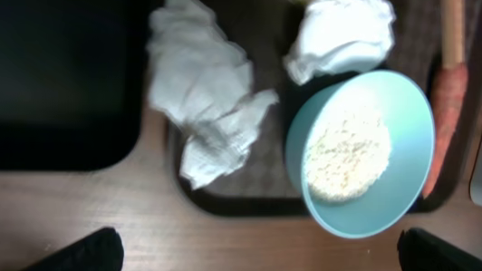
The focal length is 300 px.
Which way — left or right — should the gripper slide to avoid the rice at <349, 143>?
left
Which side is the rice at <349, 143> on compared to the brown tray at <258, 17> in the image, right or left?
right
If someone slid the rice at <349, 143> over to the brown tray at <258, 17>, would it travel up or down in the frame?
up
